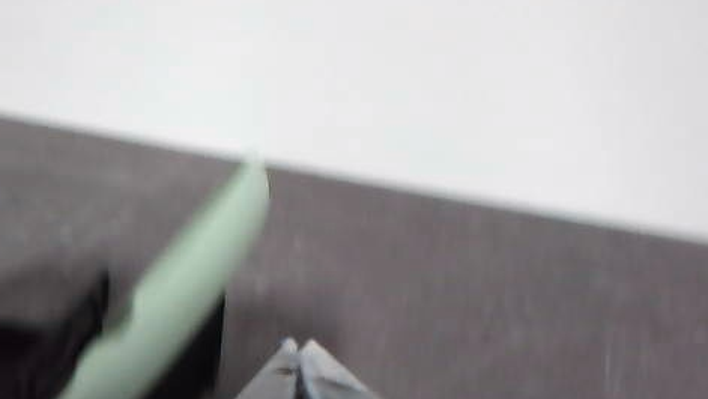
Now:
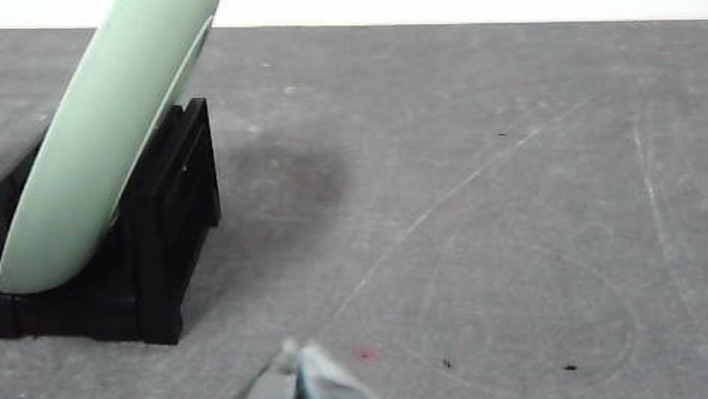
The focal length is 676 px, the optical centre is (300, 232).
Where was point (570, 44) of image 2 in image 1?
[561, 242]
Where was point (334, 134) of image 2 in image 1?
[333, 306]
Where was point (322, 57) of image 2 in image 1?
[333, 213]
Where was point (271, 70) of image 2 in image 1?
[285, 219]
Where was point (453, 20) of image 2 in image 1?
[458, 193]
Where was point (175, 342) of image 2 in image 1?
out of view
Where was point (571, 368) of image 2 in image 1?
out of view
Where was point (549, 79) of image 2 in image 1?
[537, 279]
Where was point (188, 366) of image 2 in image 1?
out of view
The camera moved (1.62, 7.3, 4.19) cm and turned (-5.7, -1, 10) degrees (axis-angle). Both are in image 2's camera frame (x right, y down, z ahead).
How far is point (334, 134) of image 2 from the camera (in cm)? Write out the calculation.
In image 1: (333, 306)
Lens distortion: small
Without the rotation = (333, 306) rotated by (5.7, 1, -10) degrees = (351, 231)
Shift in y = 231 - 134 = 97 px
Pixels from centre = 231 - 232 = -1 px
Depth = (focal length * move down - pixels from centre * move ahead) / shift = (676 * 7.3 - (-1) * 4.19) / 97 = (4934.8 - (-4.19)) / 97 = 4938.99 / 97 = 50.9 cm
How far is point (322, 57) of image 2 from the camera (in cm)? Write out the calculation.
In image 1: (333, 213)
Lens distortion: small
Without the rotation = (333, 213) rotated by (5.7, 1, -10) degrees = (335, 139)
Shift in y = 139 - 57 = 82 px
Pixels from centre = 139 - 232 = -93 px
Depth = (focal length * move down - pixels from centre * move ahead) / shift = (676 * 7.3 - (-93) * 4.19) / 82 = (4934.8 - (-389.67)) / 82 = 5324.47 / 82 = 64.9 cm
